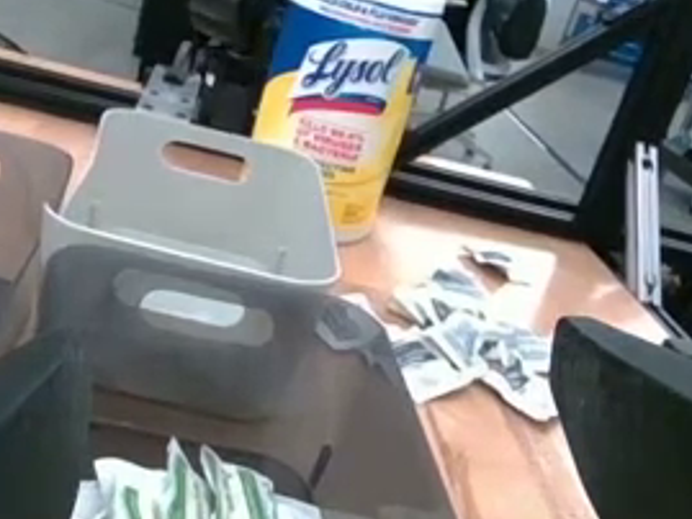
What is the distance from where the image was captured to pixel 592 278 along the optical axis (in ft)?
2.489

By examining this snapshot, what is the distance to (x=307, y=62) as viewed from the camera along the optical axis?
60.0 centimetres

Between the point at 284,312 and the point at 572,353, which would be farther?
the point at 284,312

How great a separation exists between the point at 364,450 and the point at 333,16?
33.7 centimetres

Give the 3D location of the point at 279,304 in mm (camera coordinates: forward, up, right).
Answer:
(361, -19, -30)

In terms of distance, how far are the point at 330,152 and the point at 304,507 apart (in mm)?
316

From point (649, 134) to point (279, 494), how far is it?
575 mm

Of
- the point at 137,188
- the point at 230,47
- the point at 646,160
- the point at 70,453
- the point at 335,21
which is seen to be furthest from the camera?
the point at 646,160

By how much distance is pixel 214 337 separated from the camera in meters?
0.370

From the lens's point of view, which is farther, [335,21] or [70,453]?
[335,21]

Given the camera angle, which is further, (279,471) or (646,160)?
(646,160)

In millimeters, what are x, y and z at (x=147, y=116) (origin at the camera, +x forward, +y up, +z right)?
(491, 87, -121)

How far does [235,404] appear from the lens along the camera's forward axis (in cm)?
38.9

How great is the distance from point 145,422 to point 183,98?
0.416 metres

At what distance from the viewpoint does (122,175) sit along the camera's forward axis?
502mm

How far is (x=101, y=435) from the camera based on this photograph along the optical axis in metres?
0.361

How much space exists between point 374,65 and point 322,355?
289mm

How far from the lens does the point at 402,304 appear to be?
0.575 m

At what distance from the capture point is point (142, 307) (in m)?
0.364

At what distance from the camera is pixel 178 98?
0.726 meters

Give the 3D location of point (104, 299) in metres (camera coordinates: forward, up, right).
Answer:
(0.357, -0.017, -0.106)

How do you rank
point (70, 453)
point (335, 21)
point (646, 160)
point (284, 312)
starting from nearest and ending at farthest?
point (70, 453), point (284, 312), point (335, 21), point (646, 160)
